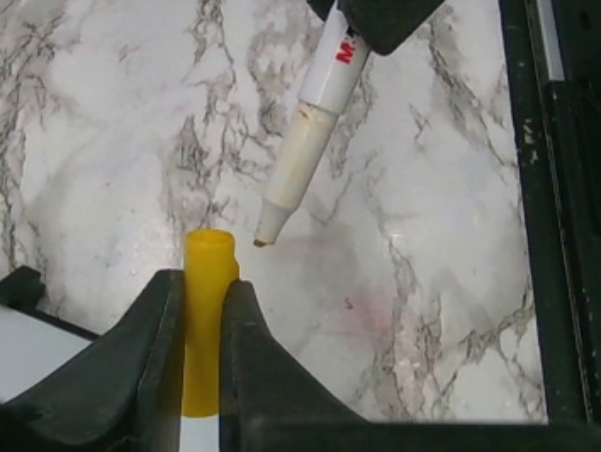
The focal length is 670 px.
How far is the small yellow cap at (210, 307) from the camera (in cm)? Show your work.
Physical span ≈ 4.2 cm
Opposite edges: (209, 415), (211, 228)
Span in pixels = √((211 - 209)² + (415 - 228)²) = 187 px
Distance from the camera = focal length · physical span / span in pixels = 670 · 4.2 / 187 = 15.0 cm
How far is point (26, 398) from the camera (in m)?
0.08
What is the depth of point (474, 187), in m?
0.41
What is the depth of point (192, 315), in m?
0.14
